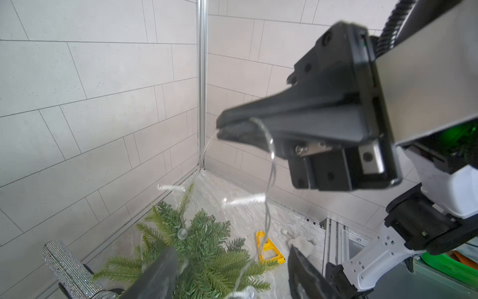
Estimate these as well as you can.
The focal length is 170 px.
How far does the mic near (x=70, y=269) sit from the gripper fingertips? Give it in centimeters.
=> 42.2
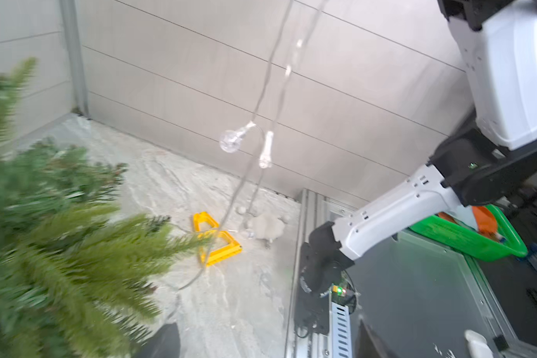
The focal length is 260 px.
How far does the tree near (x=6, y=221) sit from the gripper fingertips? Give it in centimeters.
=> 19.8
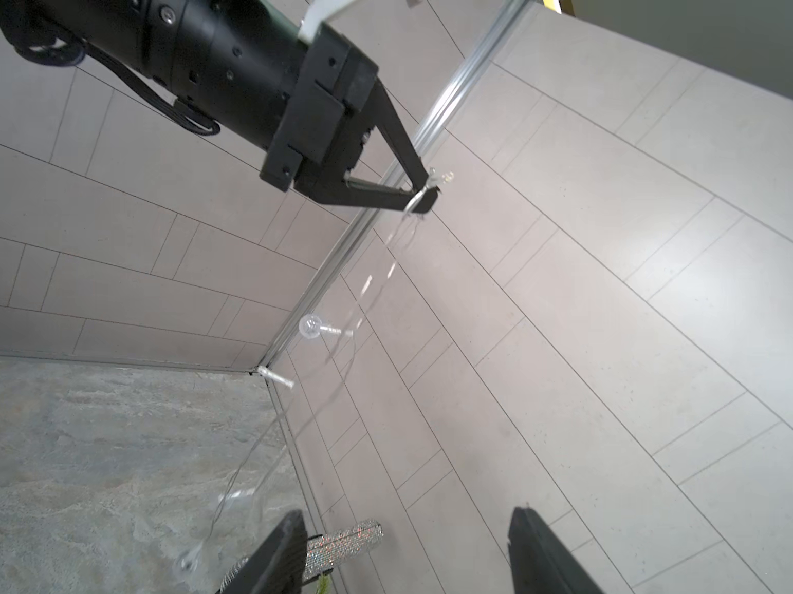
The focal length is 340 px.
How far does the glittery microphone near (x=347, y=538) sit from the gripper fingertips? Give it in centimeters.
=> 43.7
